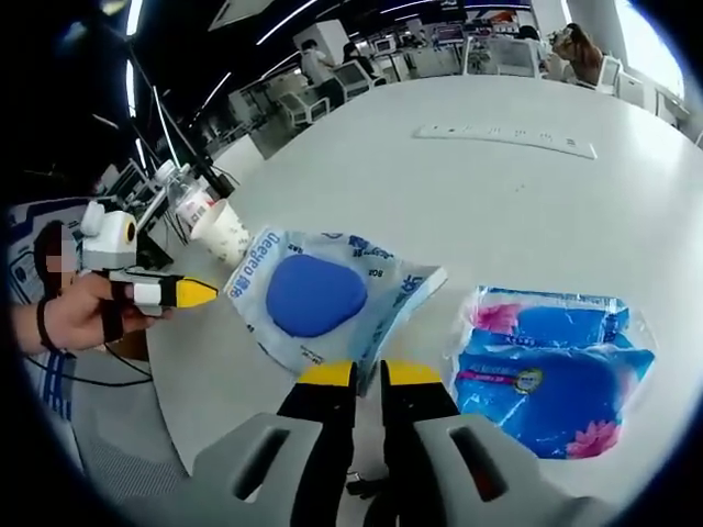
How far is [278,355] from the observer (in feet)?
0.522

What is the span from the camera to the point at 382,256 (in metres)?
0.188

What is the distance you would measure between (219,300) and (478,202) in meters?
0.321

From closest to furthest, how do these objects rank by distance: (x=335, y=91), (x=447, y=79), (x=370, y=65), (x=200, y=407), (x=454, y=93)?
(x=200, y=407), (x=454, y=93), (x=447, y=79), (x=370, y=65), (x=335, y=91)

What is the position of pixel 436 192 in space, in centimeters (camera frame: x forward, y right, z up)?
(23.0, 7.9, 6.8)

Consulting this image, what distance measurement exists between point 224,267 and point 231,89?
5418 millimetres

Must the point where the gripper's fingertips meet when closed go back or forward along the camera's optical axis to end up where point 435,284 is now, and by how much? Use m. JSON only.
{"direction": "forward", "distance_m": 0.020}

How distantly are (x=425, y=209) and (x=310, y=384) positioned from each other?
0.621 feet

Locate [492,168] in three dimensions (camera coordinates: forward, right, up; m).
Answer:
(0.223, 0.150, 0.101)

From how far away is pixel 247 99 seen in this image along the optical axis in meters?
3.665

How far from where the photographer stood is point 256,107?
3809 mm

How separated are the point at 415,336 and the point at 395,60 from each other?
398.5 centimetres

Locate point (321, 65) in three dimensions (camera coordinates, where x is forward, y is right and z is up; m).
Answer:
(2.446, -0.575, 2.735)

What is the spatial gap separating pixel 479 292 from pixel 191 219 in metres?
0.332

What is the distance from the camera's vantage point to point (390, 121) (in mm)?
426

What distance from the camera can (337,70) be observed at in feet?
6.962

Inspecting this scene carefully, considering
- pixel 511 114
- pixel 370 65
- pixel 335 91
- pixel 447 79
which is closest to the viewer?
pixel 511 114

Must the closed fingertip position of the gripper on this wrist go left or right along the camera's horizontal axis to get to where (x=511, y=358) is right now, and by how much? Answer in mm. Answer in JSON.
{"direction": "right", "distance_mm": 59}

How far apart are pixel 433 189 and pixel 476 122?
0.672 feet

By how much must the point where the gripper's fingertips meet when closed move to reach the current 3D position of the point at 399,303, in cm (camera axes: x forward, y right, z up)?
(1.8, 1.3, 2.5)

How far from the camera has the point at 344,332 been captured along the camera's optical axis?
0.529 feet

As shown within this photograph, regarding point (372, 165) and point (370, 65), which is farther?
point (370, 65)

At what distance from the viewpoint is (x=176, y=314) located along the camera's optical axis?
287 millimetres

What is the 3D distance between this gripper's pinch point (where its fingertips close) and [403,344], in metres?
0.025

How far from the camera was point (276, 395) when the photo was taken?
0.151 meters

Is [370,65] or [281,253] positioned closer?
[281,253]
